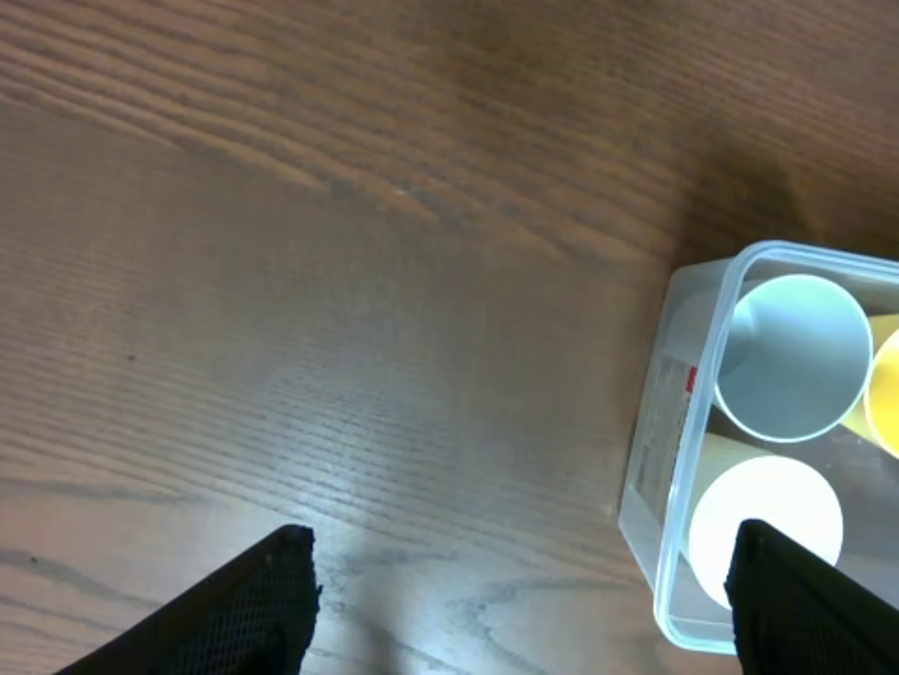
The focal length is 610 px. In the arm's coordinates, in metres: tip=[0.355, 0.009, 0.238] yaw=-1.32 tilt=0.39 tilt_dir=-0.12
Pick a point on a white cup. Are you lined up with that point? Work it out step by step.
White cup: at (753, 484)
Going straight down, the gripper lands at: (442, 355)
Offset right in the image ≈ 0.137 m
Offset up in the image ≈ -0.050 m
Image right, in the arm's axes = (cos(yaw), sin(yaw)) = (cos(-1.32), sin(-1.32)) = (0.248, -0.969)
Image up, in the arm's axes = (-sin(yaw), cos(yaw)) = (0.969, 0.248)
Move = offset right × image right + offset up × image up = 0.137 × (0.248, -0.969) + (-0.050) × (0.969, 0.248) = (-0.014, -0.145) m
Target = tip + move = (0.355, 0.009) + (-0.014, -0.145) = (0.341, -0.136) m
Distance to move = √((-0.014)² + (-0.145)²) = 0.146 m
Lined up (within 0.02 m)? 0.146 ≥ 0.02, so no
